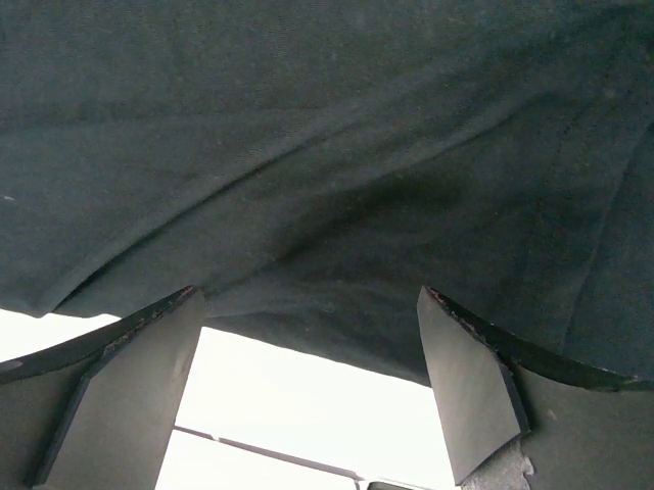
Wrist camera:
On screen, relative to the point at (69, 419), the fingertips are higher.
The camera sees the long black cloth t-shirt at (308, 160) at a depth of 17.1 cm.
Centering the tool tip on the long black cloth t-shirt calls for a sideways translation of 0.2 cm to the left.
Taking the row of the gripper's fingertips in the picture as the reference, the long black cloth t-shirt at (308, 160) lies above it.
